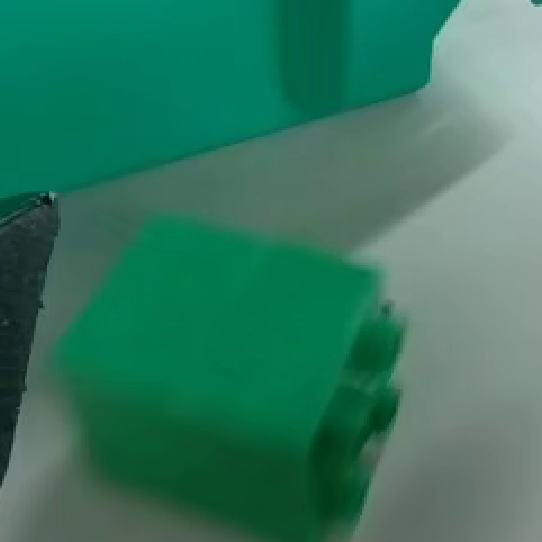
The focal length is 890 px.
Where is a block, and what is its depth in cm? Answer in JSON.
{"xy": [228, 378], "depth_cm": 12.9}
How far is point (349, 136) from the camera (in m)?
0.229
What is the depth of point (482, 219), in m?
0.205
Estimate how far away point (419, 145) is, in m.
0.226
